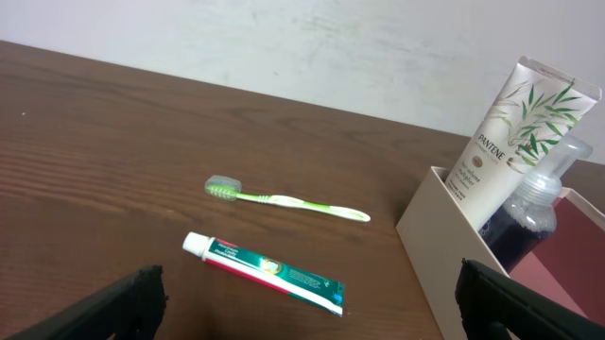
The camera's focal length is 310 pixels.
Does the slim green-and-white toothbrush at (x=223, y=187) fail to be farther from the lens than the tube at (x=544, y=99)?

no

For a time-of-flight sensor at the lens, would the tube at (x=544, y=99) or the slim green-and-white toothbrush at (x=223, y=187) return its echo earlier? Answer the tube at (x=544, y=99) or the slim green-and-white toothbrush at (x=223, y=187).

the tube

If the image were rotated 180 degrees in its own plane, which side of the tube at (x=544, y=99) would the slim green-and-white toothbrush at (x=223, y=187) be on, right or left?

right

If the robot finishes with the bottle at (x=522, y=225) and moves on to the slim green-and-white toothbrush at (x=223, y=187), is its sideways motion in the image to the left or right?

left

